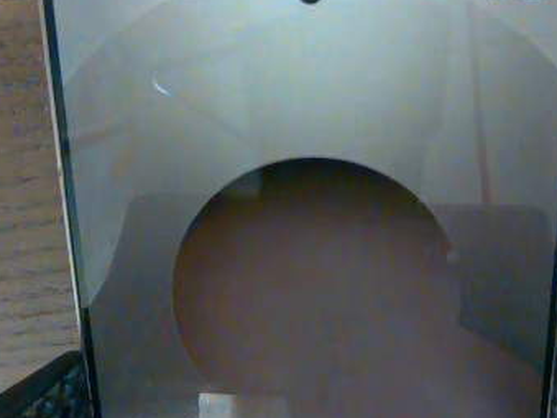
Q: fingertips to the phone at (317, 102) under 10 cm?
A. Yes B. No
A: A
